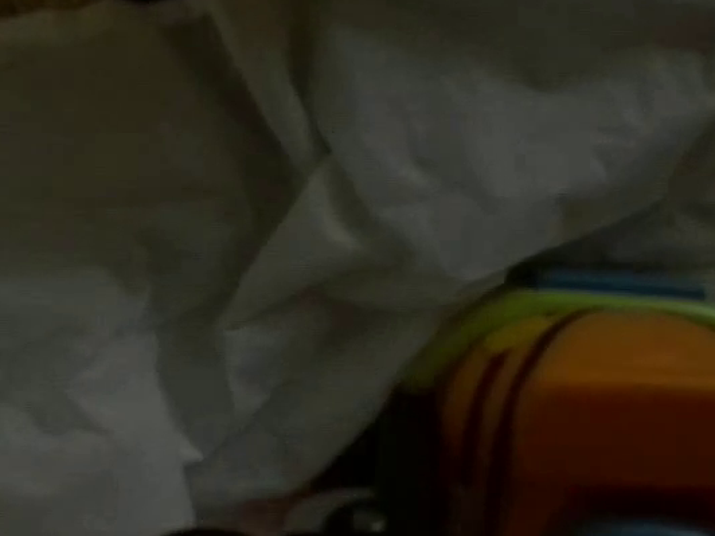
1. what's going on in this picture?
it's a dim, blurry close-up of a crumpled pale sheet with a rounded orange and lime green object, maybe a toy, at the lower right.
2. How far is pixel <352, 14> from me, looking through this camera?
147 mm
3. For the toy at <668, 430> and the crumpled white sheet at <23, 274>, which is farther from the camera?
the crumpled white sheet
4. What distance separates pixel <428, 349> from the camera?
156 mm
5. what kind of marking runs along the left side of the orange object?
there are dark curved lines running down it.
6. Tell me the distance from the viewpoint to pixel <694, 341>.
138 mm
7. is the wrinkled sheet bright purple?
no, it's whitish grey
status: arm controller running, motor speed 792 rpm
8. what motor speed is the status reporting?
it's reporting 792 rpm.
